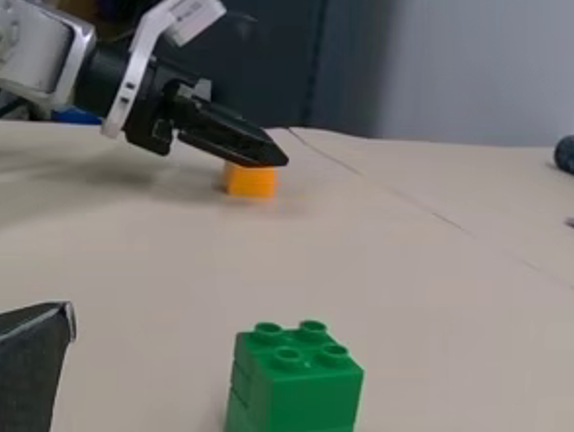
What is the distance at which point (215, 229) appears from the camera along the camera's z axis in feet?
1.49

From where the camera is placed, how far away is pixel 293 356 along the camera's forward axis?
0.762 ft

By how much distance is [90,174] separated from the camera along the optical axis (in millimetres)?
528

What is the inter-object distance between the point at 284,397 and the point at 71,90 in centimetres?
32.0

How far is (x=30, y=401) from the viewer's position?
8.5 centimetres

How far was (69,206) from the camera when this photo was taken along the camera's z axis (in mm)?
459

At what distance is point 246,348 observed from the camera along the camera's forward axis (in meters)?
0.24

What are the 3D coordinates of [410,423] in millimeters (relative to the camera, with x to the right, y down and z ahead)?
(45, 75, 277)

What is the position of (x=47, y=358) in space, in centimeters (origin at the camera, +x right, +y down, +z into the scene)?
(-2.8, 1.7, 9.2)

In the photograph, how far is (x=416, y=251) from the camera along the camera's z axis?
470 mm

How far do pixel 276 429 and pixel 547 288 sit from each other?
0.27m

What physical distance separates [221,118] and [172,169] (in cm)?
8.8

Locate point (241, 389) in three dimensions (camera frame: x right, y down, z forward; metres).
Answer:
(-0.014, 0.054, 0.241)

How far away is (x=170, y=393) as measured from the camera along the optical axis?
0.27 m

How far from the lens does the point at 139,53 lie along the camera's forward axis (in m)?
0.48

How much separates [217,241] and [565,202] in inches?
14.58
